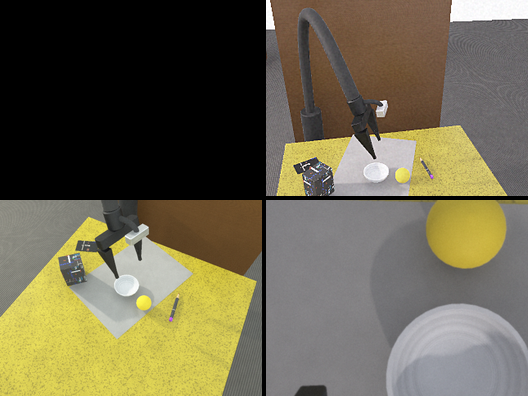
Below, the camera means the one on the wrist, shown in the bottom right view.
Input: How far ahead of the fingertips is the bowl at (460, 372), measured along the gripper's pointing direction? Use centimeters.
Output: 10.2
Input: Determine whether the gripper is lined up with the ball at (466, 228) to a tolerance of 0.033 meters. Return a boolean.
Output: false
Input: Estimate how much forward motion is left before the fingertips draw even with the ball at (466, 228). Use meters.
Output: 0.090
